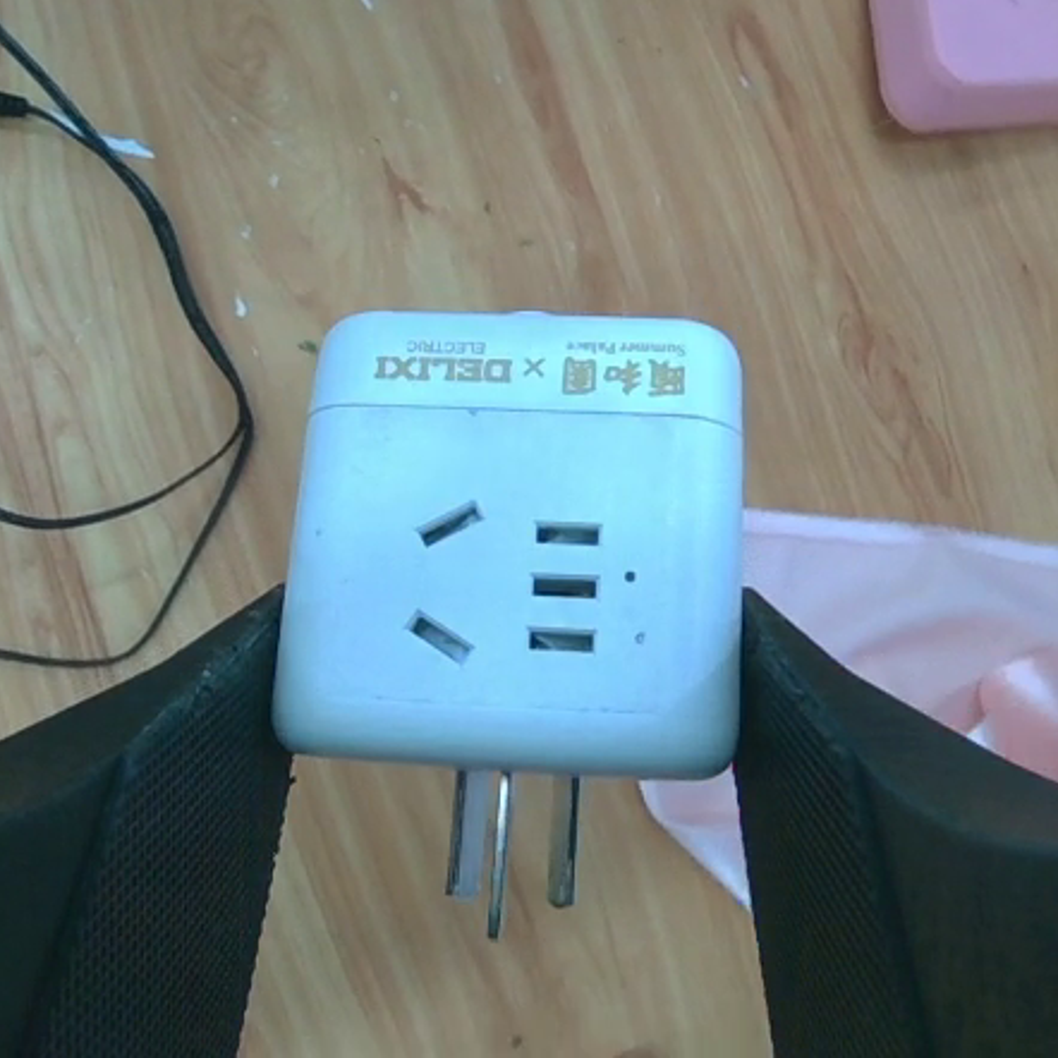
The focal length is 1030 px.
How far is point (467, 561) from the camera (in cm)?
12.1
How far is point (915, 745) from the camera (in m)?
0.089
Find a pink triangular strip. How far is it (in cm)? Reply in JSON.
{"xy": [1006, 29], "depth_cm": 39.9}
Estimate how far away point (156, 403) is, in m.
0.327
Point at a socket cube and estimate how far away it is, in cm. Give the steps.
Pixel: (513, 520)
Edge pixels: (283, 617), (740, 631)
Apparent span = sqrt((740 - 283)^2 + (631 - 617)^2) = 457 px
Real span: about 5.4 cm
Depth = focal length * real span / apparent span = 1030 * 5.4 / 457 = 12.2 cm
